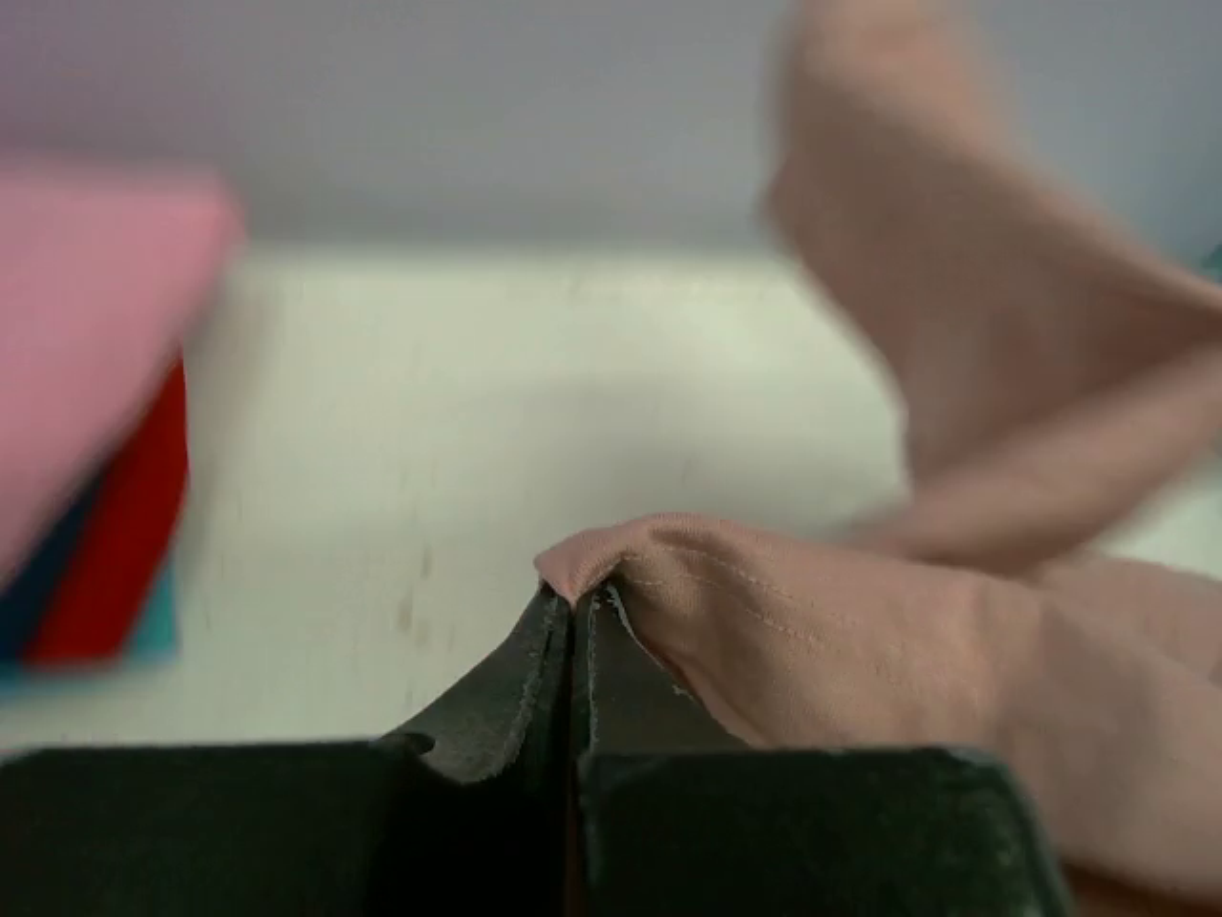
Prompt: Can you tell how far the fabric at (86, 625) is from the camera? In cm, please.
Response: About 33.4 cm.

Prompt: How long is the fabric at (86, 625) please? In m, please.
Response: About 0.146 m.

